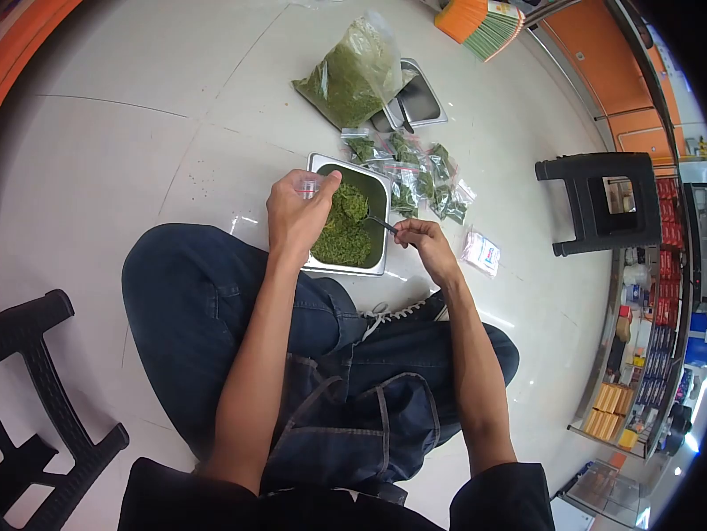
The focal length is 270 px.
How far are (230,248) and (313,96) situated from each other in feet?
1.179

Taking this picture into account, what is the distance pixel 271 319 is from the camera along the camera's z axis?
0.265 meters

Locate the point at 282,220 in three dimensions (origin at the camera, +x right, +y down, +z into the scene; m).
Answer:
(-0.073, -0.048, 0.274)

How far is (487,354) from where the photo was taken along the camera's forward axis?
34.0 cm

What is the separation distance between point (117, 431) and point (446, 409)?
0.633 metres

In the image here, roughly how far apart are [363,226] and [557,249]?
83.6cm

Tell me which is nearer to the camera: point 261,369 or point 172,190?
point 261,369

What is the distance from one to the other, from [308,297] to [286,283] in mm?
90

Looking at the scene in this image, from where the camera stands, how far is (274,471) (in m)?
0.287

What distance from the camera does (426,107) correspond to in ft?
1.671

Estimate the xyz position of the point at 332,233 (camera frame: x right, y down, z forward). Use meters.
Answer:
(-0.035, -0.053, 0.449)

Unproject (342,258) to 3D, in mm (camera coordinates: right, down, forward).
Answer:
(-18, -11, 435)

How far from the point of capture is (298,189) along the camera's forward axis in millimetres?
327

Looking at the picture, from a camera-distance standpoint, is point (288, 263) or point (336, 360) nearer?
point (288, 263)

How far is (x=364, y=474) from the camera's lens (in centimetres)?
32.7

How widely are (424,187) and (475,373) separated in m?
0.368

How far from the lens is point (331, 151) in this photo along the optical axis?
0.495 meters

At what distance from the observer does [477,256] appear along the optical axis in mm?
625

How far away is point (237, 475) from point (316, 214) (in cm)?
28.9

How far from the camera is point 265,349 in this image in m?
0.264
